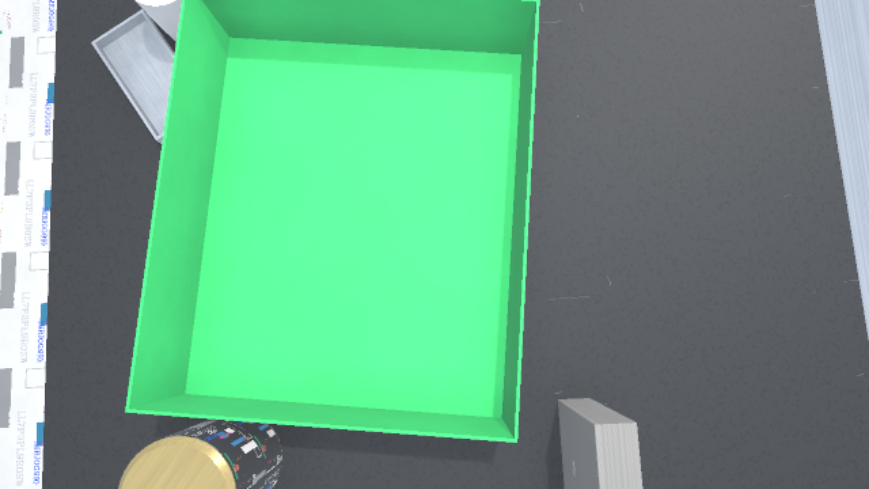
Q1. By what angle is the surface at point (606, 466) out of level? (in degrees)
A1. 1

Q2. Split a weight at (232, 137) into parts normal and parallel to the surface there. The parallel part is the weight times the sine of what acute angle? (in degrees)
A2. 0

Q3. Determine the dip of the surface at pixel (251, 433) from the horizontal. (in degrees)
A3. 90

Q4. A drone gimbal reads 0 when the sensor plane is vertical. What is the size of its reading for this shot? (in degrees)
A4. 82

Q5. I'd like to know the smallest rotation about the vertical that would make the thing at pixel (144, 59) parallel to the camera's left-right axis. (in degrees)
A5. 55

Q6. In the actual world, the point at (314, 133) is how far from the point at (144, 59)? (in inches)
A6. 6.5

